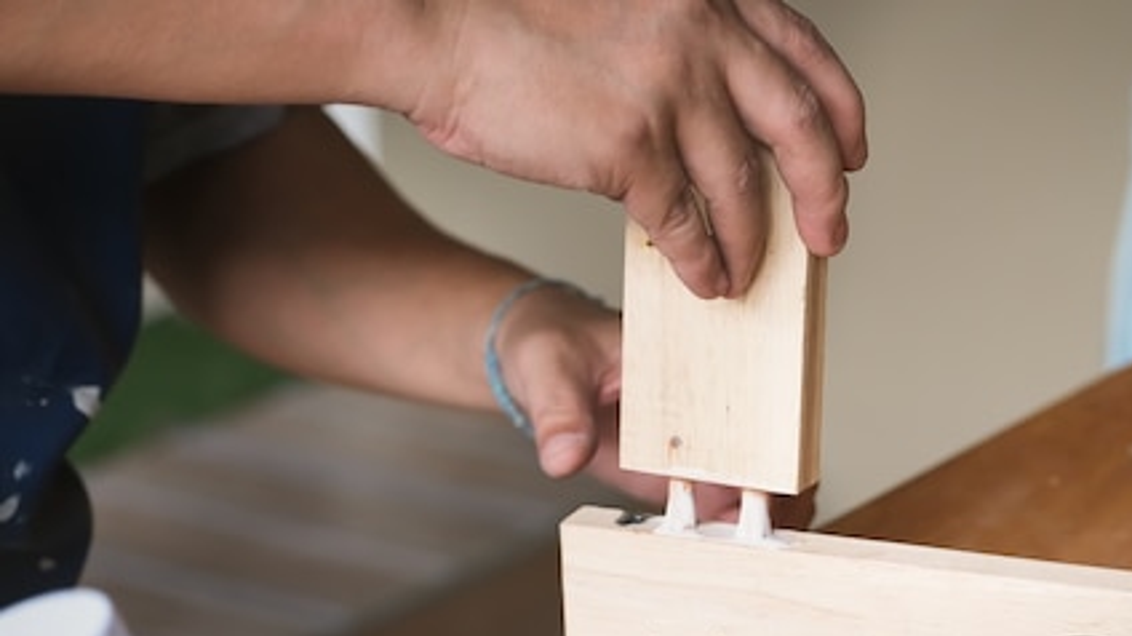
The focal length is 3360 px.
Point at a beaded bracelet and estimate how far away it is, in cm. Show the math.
Pixel: (495, 346)
Edges: (500, 407), (537, 279)
Size in the image = sqrt((537 - 500)^2 + (407 - 279)^2) = 133 px
Actual size: about 5.3 cm
Distance = focal length * actual size / size in the image = 3360 * 5.3 / 133 = 133.9 cm
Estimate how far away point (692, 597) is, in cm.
115.6
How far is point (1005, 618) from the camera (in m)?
1.124
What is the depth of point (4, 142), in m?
1.307
